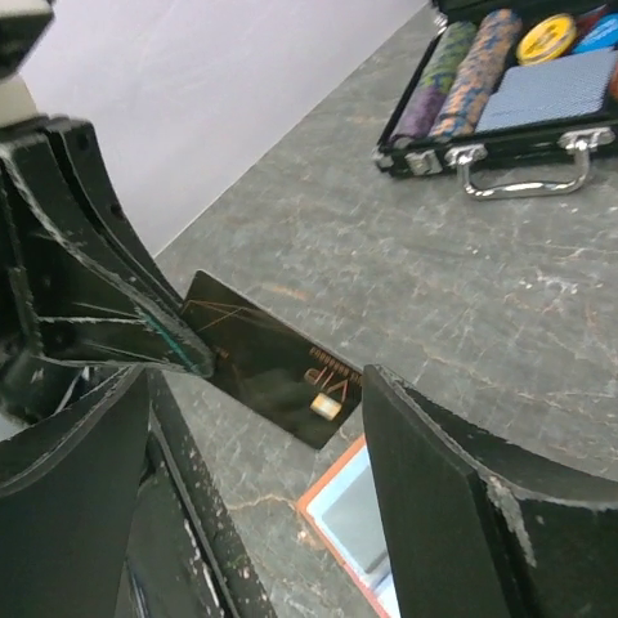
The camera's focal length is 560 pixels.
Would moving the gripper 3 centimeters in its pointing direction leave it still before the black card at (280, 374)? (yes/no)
Yes
